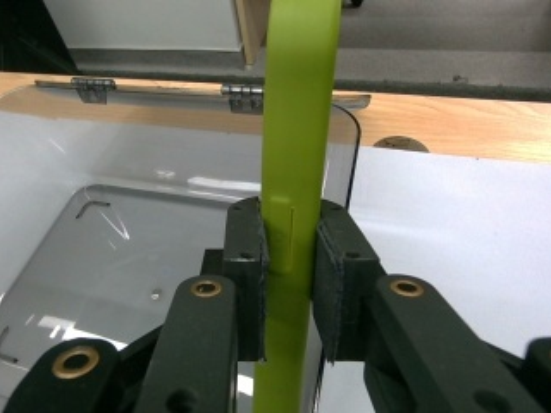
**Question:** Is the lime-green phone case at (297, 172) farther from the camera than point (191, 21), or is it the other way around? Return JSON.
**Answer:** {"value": "point (191, 21)"}

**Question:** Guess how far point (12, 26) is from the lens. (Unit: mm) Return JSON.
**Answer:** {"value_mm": 1203}

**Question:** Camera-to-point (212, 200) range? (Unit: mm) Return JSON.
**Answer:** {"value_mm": 290}

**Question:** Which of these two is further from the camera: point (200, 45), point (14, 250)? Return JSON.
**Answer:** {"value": "point (200, 45)"}

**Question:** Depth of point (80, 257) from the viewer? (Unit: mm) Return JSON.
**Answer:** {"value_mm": 267}

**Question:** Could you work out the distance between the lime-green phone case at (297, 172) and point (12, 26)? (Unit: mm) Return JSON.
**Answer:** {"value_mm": 1565}

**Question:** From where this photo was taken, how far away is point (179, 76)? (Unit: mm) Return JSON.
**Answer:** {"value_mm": 1472}

